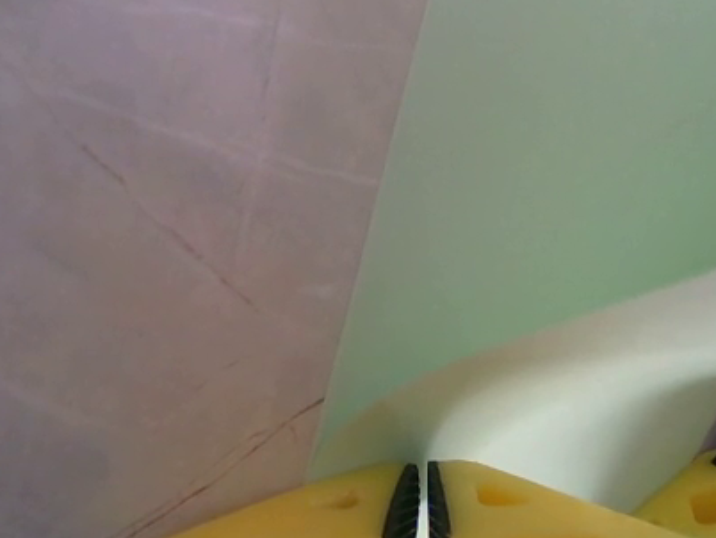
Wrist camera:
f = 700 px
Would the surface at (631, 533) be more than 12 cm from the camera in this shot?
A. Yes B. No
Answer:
B
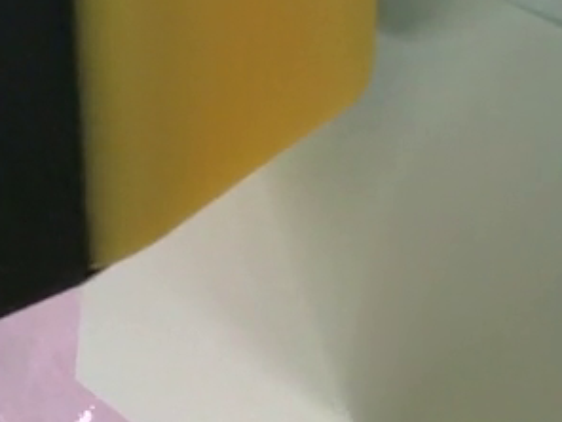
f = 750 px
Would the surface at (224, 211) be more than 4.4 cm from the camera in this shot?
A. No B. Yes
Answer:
B
